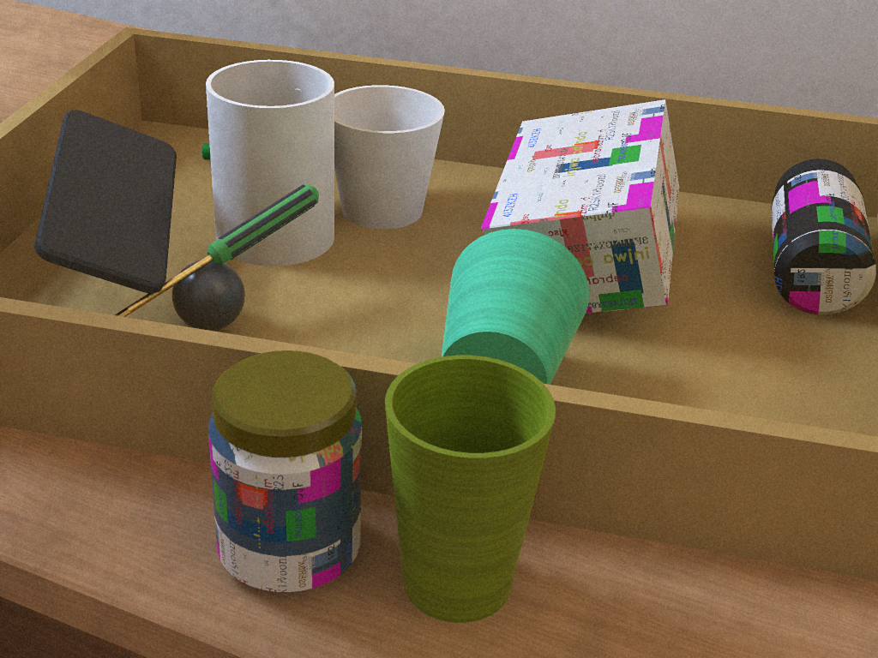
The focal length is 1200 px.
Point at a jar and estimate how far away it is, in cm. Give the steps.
Position in the image: (821, 238)
Edge pixels: (773, 245), (868, 227)
Apparent span = sqrt((868 - 773)^2 + (245 - 227)^2) = 97 px
True span: about 5.8 cm
Depth = focal length * true span / apparent span = 1200 * 5.8 / 97 = 71.8 cm
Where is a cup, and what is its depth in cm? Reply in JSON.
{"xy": [465, 492], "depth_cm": 48.7}
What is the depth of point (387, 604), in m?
0.55
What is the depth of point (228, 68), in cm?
78.1
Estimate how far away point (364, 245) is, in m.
0.82
